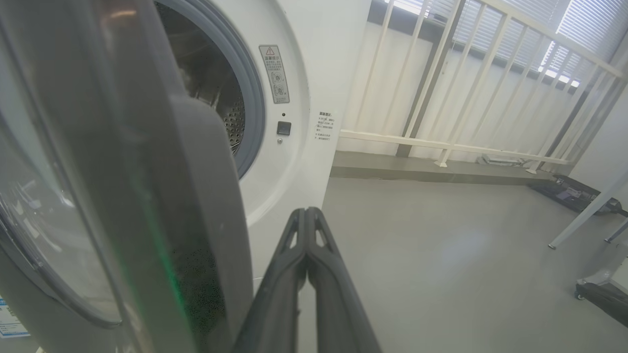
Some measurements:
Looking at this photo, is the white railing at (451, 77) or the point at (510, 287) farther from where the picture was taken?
The white railing at (451, 77).
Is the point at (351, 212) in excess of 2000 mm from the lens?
No.
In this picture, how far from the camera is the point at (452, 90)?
~1336 mm.
